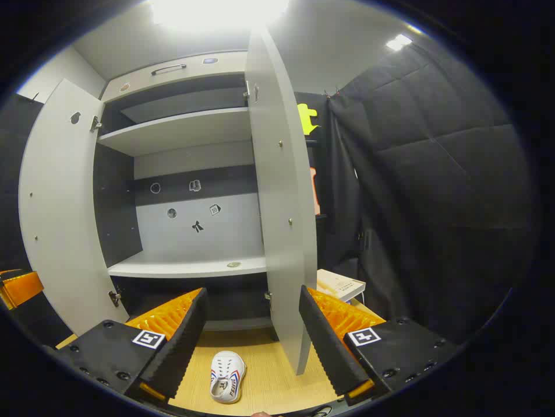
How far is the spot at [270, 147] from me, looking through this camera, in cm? 23.3 centimeters
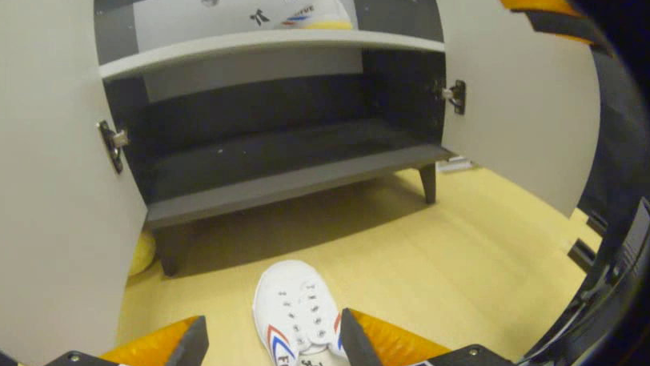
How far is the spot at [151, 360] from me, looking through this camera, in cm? 6.8 centimeters
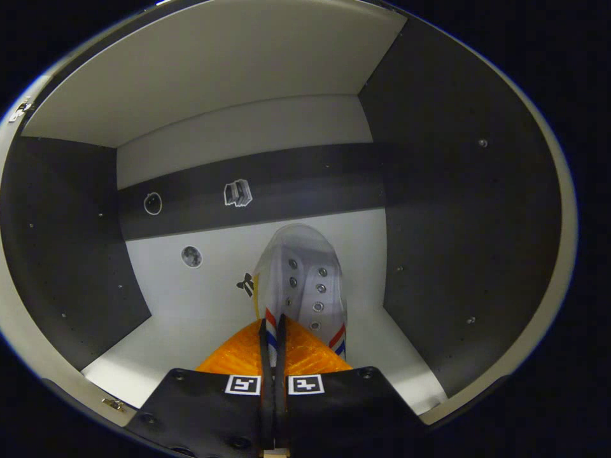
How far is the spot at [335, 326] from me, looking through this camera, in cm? 14.4 centimeters
